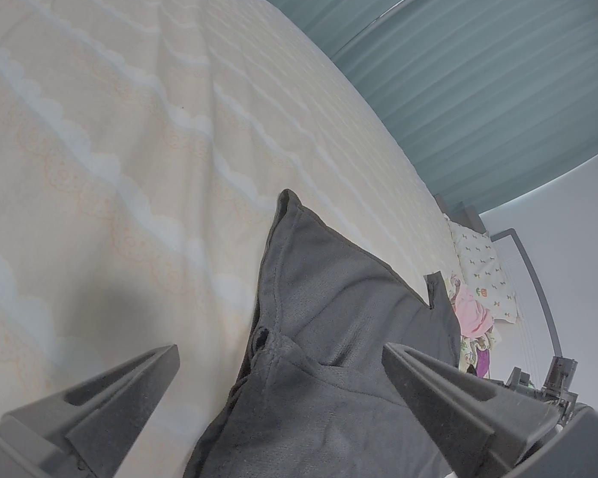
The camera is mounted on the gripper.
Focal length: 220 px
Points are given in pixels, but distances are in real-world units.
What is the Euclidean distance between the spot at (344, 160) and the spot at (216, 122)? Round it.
Around 24 cm, point to point.
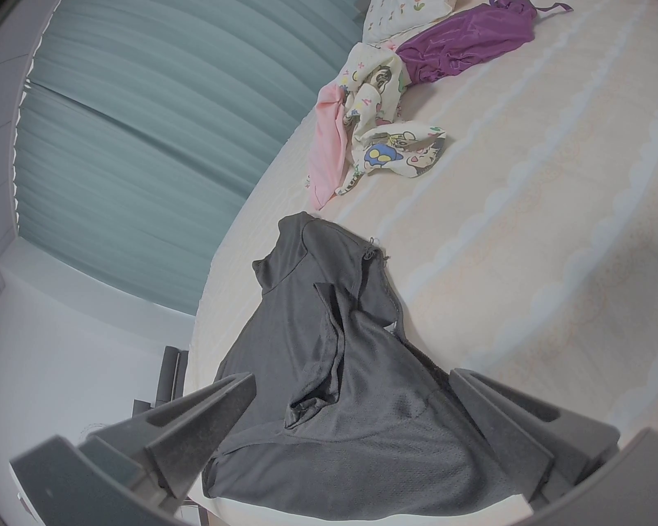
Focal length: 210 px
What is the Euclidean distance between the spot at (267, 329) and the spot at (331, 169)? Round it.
Around 26 cm, point to point.
